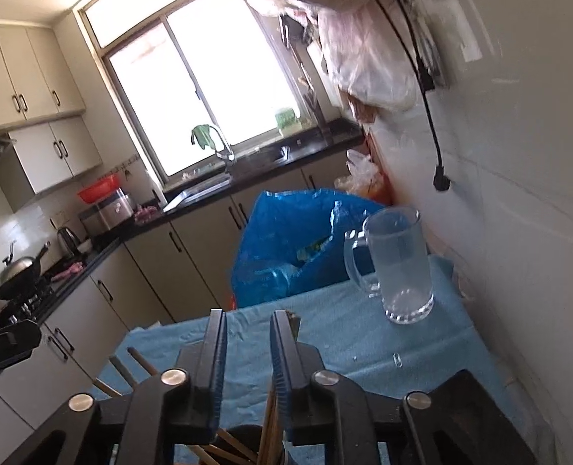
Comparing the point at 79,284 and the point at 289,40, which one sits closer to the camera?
the point at 79,284

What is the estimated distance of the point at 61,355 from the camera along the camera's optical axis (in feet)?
3.058

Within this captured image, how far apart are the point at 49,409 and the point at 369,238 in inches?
49.87

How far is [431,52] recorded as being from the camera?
1.233ft

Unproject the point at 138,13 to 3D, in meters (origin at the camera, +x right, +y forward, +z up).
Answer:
(-0.998, 1.582, 1.618)

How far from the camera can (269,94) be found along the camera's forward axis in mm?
1847

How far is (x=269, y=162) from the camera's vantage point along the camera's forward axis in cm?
155.2

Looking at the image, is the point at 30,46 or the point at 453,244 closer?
the point at 453,244

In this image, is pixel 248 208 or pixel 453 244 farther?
pixel 248 208

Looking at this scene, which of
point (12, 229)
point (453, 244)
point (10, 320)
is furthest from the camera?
point (12, 229)

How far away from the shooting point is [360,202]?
0.755 m

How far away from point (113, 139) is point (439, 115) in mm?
2112

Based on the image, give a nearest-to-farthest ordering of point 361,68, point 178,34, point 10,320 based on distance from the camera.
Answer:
point 361,68, point 10,320, point 178,34

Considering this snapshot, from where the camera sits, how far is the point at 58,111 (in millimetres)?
1471

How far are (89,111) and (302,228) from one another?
196.2cm

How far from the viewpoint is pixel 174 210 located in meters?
1.521

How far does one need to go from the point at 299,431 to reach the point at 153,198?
7.269 ft

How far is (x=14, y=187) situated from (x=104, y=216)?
2.122 ft

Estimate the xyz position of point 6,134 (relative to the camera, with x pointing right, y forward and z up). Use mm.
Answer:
(-1514, 1077, 574)

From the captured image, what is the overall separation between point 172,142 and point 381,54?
1.849 m

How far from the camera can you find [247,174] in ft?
4.919

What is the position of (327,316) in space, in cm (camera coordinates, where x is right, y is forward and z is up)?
(7.0, 49.1, -13.8)

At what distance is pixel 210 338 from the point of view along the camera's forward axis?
96 mm
